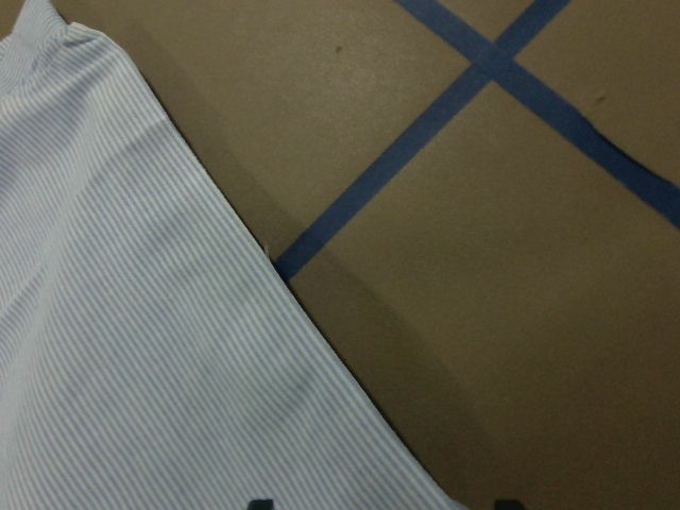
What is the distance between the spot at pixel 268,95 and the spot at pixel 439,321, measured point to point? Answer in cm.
~11.9 cm
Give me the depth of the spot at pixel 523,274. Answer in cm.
16.4 cm from the camera.
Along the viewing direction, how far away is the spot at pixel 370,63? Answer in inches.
Approximately 7.7 in.
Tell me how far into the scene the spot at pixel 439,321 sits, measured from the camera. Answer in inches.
Looks like 6.7 in.
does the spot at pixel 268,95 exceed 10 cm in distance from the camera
yes
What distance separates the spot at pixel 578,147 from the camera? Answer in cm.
It's 16.5 cm away.
